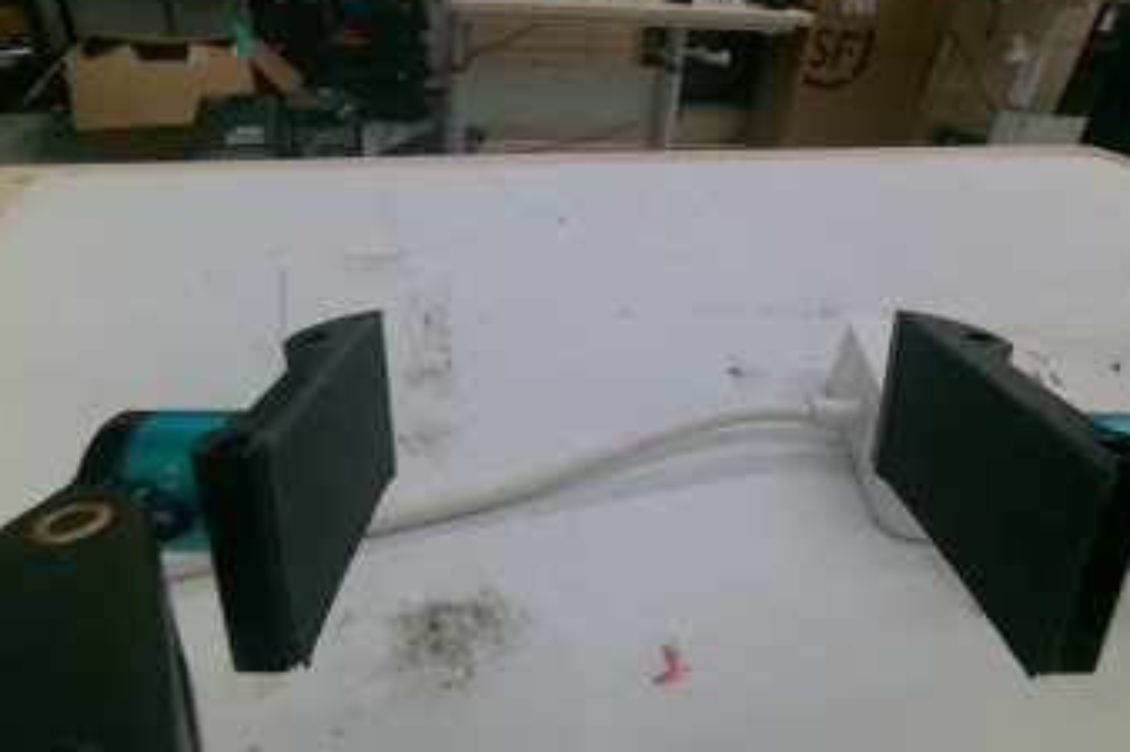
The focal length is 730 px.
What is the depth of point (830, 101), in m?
2.616
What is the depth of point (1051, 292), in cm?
38.0
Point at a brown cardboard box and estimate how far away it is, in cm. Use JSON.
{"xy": [844, 78], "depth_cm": 258.6}
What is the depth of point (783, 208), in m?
0.450
